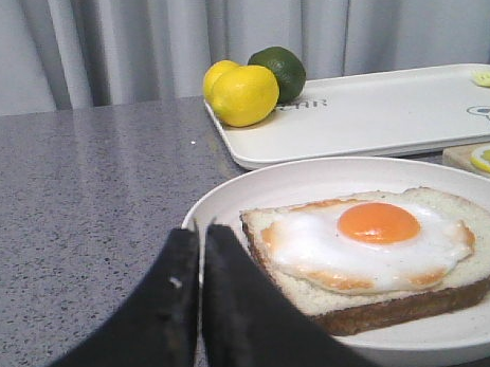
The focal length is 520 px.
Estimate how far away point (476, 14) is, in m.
0.753
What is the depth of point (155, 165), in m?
0.479
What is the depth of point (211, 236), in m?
0.113
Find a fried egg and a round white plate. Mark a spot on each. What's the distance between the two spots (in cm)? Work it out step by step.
Fried egg: at (371, 236), depth: about 27.1 cm
Round white plate: at (229, 200), depth: about 34.5 cm
Gap across the image: about 7.0 cm
Depth gap = 34.5 - 27.1 = 7.4 cm
Straight-line distance = sqrt(gap across the image^2 + depth gap^2) = sqrt(7.0^2 + 7.4^2) = 10.2 cm
